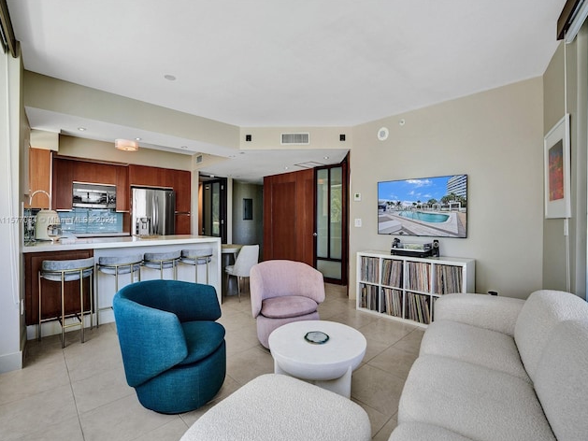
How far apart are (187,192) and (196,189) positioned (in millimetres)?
223

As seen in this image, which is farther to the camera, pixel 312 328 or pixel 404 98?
pixel 404 98

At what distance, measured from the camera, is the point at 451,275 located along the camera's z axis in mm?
3159

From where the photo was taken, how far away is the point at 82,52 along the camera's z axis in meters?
2.52

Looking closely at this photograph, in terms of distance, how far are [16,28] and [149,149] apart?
155 inches

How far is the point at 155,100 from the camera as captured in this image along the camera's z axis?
11.7 ft

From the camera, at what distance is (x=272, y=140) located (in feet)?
14.7

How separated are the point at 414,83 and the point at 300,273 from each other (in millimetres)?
2355

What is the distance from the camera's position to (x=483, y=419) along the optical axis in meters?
1.16

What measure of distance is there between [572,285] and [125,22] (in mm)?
3748

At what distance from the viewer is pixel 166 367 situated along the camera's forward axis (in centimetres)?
170

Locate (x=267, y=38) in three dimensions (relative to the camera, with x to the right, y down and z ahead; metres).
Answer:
(-0.21, -1.46, 2.32)

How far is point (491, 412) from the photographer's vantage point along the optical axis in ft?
3.95

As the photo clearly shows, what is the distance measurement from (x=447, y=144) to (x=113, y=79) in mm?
3810

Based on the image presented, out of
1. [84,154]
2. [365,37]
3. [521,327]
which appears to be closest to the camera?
[521,327]

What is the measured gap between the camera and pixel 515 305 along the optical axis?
2132mm

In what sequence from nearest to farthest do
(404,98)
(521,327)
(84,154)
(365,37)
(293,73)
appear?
(521,327), (365,37), (293,73), (404,98), (84,154)

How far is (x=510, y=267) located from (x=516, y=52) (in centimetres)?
206

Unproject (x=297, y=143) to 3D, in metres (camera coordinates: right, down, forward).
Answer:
(0.06, -1.19, 4.46)

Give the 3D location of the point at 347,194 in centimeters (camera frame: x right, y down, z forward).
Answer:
(92, -45, 500)

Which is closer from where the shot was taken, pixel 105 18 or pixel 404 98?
pixel 105 18

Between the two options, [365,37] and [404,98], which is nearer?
[365,37]

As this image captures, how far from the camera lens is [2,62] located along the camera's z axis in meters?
2.27
